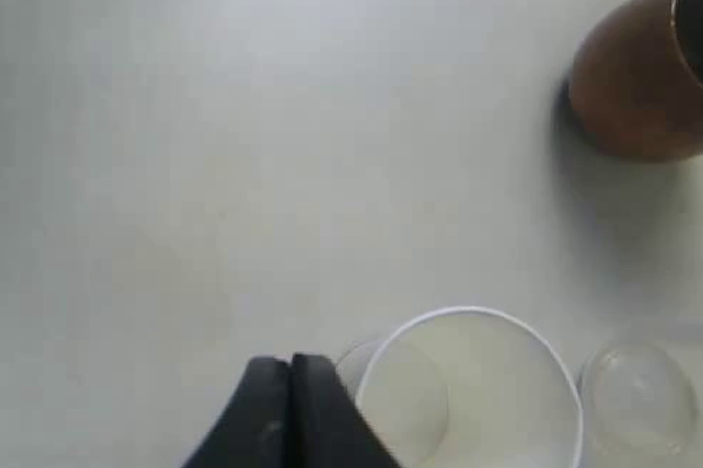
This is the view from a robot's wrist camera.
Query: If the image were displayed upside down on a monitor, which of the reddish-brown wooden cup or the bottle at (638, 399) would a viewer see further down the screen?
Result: the reddish-brown wooden cup
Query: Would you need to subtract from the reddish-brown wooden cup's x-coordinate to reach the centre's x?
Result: yes
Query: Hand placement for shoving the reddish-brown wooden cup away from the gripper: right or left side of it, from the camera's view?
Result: left
